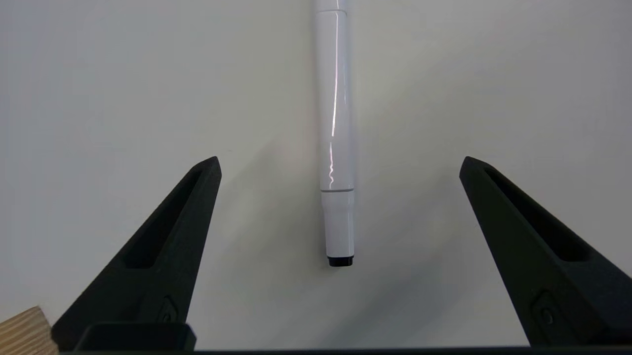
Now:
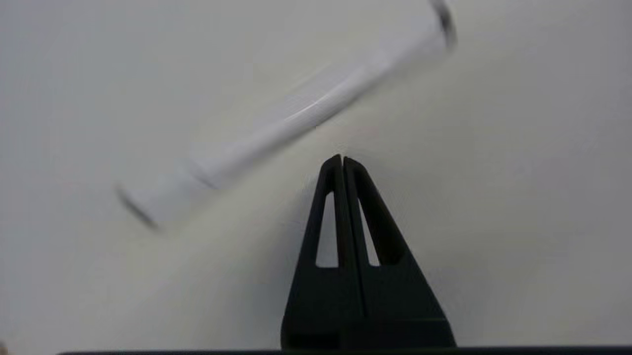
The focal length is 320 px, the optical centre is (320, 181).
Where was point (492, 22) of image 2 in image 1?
[487, 15]
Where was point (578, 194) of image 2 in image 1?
[562, 166]
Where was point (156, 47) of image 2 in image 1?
[189, 34]
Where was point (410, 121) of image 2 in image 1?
[414, 100]
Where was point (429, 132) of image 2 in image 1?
[432, 111]
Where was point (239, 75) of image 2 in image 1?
[263, 59]
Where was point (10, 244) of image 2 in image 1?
[51, 212]
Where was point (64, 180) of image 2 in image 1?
[102, 153]
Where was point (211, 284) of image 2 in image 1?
[233, 248]
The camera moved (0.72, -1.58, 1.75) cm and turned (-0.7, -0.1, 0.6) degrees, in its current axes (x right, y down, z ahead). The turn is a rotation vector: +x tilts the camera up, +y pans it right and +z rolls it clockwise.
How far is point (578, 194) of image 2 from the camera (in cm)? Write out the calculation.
In image 1: (562, 166)
Lens distortion: small
With the camera's turn undone = (562, 166) rotated by (0.7, 0.1, -0.6) degrees = (563, 160)
Parallax in y = 160 - 194 = -34 px
Pixels from centre = 160 - 181 = -21 px
Depth = (focal length * move down - pixels from centre * move ahead) / parallax = (320 * (-1.58) - (-21) * 1.75) / (-34) = (-505.6 - (-36.75)) / (-34) = -468.85 / (-34) = 13.8 cm
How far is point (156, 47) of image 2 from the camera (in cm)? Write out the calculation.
In image 1: (189, 34)
Lens distortion: small
With the camera's turn undone = (189, 34) rotated by (0.7, 0.1, -0.6) degrees = (187, 31)
Parallax in x = 187 - 156 = 31 px
Pixels from centre = 187 - 320 = -133 px
Depth = (focal length * move right - pixels from centre * move ahead) / parallax = (320 * 0.72 - (-133) * 1.75) / 31 = (230.4 - (-232.75)) / 31 = 463.15 / 31 = 14.9 cm
